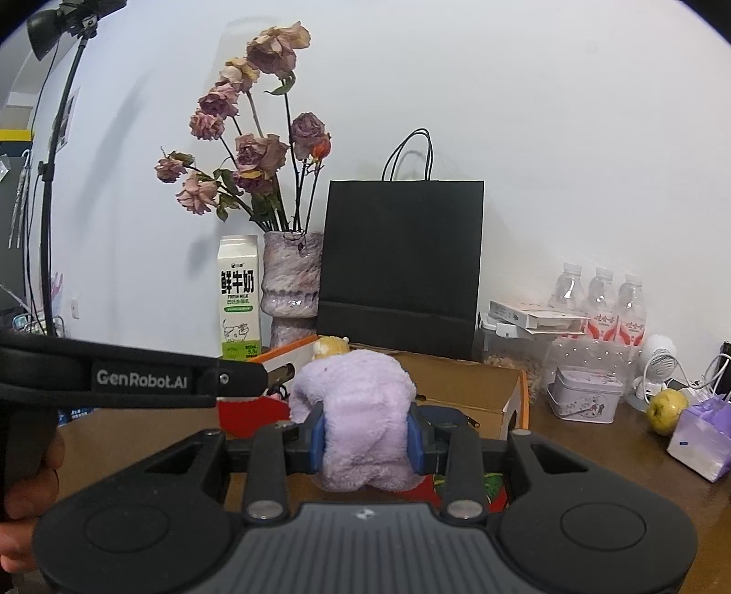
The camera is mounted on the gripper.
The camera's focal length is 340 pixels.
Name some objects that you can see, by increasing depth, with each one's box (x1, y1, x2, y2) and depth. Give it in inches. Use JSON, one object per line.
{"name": "dried rose", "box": [198, 83, 238, 119], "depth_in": 14.9}
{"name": "dried rose", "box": [310, 134, 332, 161], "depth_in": 15.1}
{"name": "small white tin box", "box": [548, 366, 624, 424], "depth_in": 16.0}
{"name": "dried rose", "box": [217, 58, 260, 93], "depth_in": 16.1}
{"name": "dried rose", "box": [291, 112, 325, 160], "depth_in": 16.5}
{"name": "dried rose", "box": [236, 133, 288, 179], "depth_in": 16.8}
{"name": "clear plastic bottle", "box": [615, 274, 646, 346], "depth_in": 17.3}
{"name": "dried rose", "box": [176, 172, 218, 215], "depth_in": 18.1}
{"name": "dried rose", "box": [233, 172, 274, 196], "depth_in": 18.2}
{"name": "dried rose", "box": [190, 109, 225, 140], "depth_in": 18.3}
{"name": "clear plastic bottle", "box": [583, 267, 618, 341], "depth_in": 18.7}
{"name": "clear plastic bottle", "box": [548, 263, 586, 312], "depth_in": 19.2}
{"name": "black paper bag", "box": [317, 180, 484, 359], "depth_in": 19.3}
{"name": "dried rose", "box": [154, 157, 187, 183], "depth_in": 20.3}
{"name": "milk carton", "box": [217, 235, 262, 361], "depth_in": 21.0}
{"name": "marbled flower vase", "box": [261, 232, 323, 349], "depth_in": 21.4}

